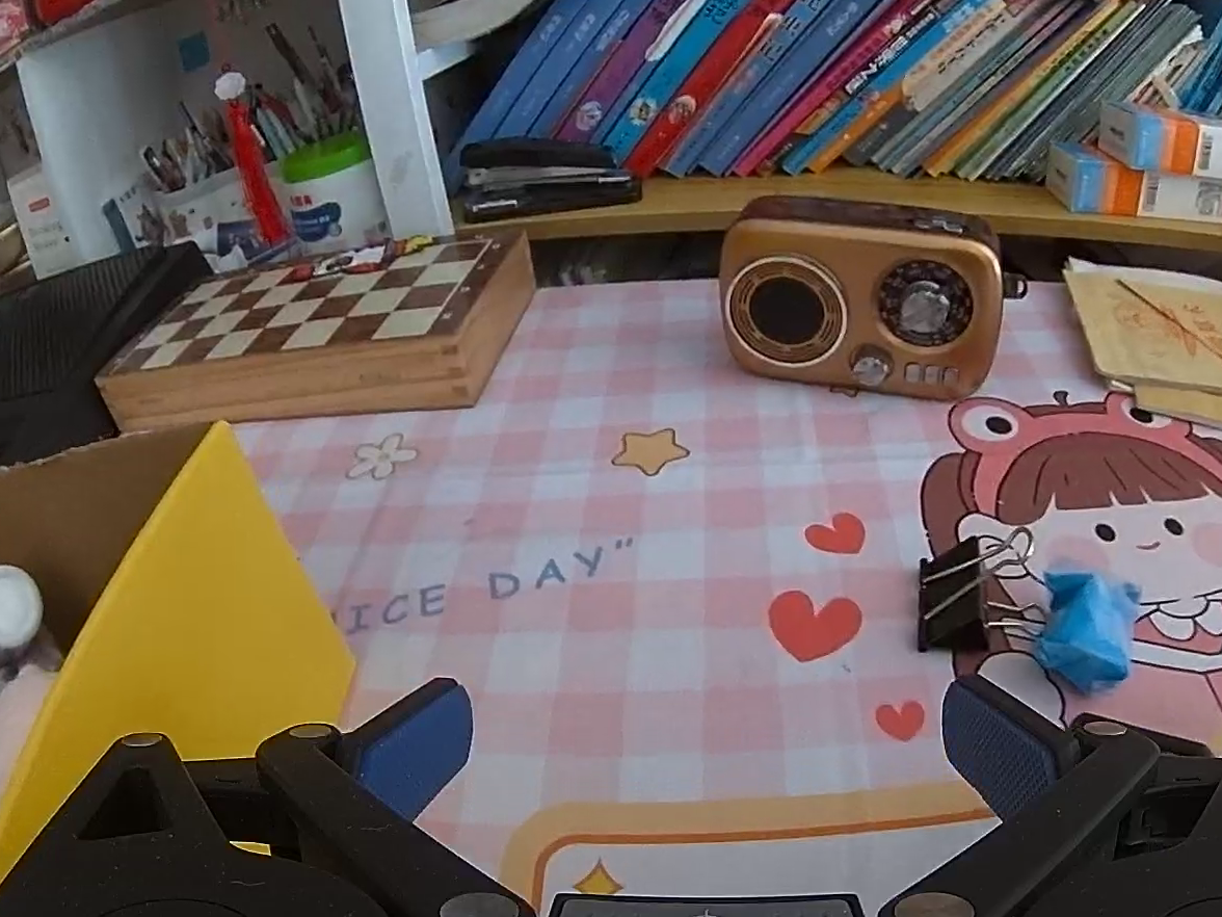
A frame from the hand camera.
longest side of the brown retro radio ... 13.7 cm
the blue packet depth estimate ... 23.8 cm
depth to the yellow cardboard box near <179, 602> ... 17.0 cm
dist the wooden chessboard box near <324, 337> to the blue packet near <1085, 630> ... 39.4 cm
estimated depth of the binder clip ... 26.9 cm
